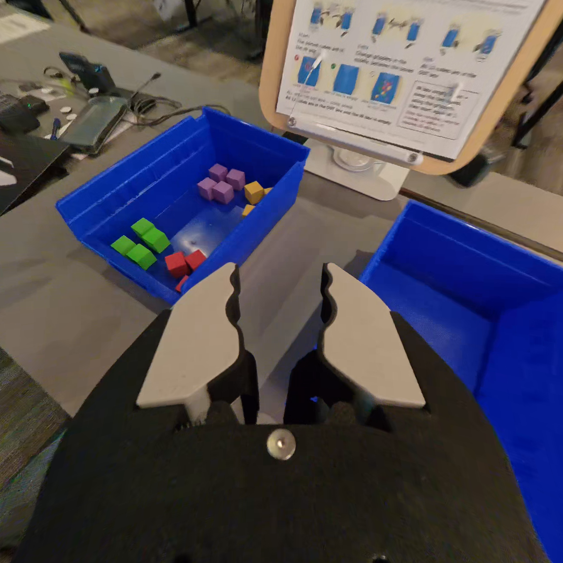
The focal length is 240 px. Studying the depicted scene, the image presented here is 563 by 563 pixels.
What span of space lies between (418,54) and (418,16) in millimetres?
37

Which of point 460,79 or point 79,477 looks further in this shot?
point 460,79

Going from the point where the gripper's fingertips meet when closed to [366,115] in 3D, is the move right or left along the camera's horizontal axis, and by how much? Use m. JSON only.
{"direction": "right", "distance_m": 0.127}

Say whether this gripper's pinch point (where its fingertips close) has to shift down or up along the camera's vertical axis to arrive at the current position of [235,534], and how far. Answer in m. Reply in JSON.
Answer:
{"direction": "down", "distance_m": 0.050}

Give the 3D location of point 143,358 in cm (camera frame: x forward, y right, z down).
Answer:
(7.3, -4.2, 2.4)

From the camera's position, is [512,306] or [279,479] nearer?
[279,479]

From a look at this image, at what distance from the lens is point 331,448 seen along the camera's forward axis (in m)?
0.049

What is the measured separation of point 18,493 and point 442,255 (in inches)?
26.73

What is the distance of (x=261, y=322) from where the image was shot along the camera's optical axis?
0.334m

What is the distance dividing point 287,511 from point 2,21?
1.708 metres

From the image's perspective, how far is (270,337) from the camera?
12.79 inches

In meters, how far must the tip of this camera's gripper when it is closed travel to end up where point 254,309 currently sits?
0.208

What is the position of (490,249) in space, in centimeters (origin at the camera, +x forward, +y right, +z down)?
(29.6, 26.2, -4.0)

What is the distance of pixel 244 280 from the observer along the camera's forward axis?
0.366 m

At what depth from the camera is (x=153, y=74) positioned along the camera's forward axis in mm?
728

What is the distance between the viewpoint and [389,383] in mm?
67

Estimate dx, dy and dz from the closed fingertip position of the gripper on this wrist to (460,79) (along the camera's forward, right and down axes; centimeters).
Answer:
(15.8, 23.0, -25.1)

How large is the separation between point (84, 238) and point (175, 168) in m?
0.180

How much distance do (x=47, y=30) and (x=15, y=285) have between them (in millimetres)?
1162

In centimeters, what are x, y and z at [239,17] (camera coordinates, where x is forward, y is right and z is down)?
(287.1, -50.8, -321.3)

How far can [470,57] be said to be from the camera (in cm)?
29.3

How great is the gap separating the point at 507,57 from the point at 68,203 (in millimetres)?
568

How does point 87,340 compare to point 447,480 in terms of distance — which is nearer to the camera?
point 447,480

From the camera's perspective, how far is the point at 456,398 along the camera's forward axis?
6.3 cm

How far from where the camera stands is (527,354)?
0.272 m
